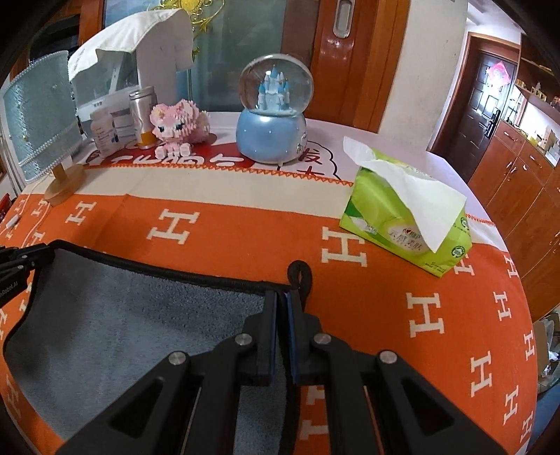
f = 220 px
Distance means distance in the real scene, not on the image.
The Euclidean distance from the spot at pixel 187,144 to the spot at pixel 215,154 measures 4.9 centimetres.
The spot at pixel 187,144 sits 28.1 centimetres from the camera.
The distance of the spot at pixel 454,282 from the spot at pixel 249,194 is about 26.3 centimetres.
From the lens, the spot at pixel 249,194 is about 23.9 centimetres away.
